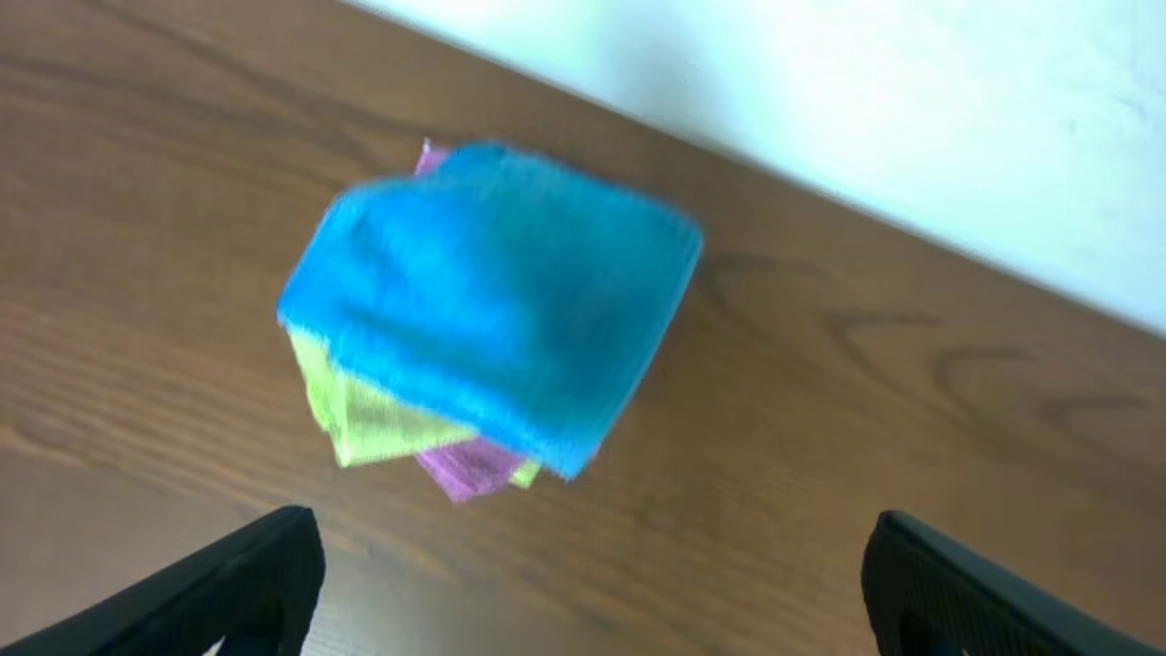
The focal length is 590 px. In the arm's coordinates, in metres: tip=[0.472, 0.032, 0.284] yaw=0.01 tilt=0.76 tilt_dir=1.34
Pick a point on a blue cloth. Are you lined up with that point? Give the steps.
Blue cloth: pixel (487, 283)
Going straight down, the gripper lands at: (481, 508)
Offset right in the picture: about -0.009 m
Offset up in the picture: about 0.104 m
Picture right, in the arm's axes = (cos(yaw), sin(yaw)) = (cos(0.01), sin(0.01)) = (1.000, 0.010)
Picture up, in the arm's axes = (-sin(yaw), cos(yaw)) = (-0.010, 1.000)
Move = offset right * picture right + offset up * picture up = -0.009 * (1.000, 0.010) + 0.104 * (-0.010, 1.000) = (-0.010, 0.104) m
New position = tip + move = (0.472, 0.032) + (-0.010, 0.104) = (0.462, 0.136) m
Length of the move = sqrt((-0.010)^2 + 0.104^2) = 0.104 m
Lined up (within 0.02 m)? 0.104 >= 0.02, so no
